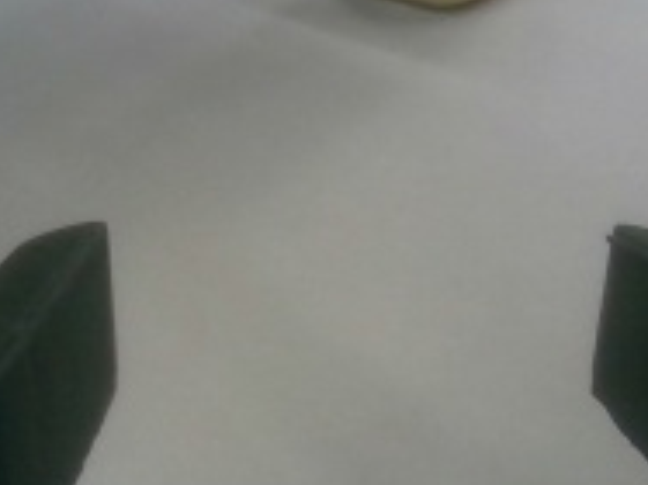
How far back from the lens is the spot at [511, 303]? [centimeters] roughly 20.8 centimeters
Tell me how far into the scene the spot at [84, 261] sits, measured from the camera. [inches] roughly 3.5 inches
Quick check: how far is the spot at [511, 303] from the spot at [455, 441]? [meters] roughly 0.045 meters
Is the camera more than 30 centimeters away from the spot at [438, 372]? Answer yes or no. no
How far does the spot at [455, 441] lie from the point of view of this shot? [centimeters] roughly 18.1 centimeters
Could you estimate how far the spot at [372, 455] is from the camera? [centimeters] roughly 18.0 centimeters
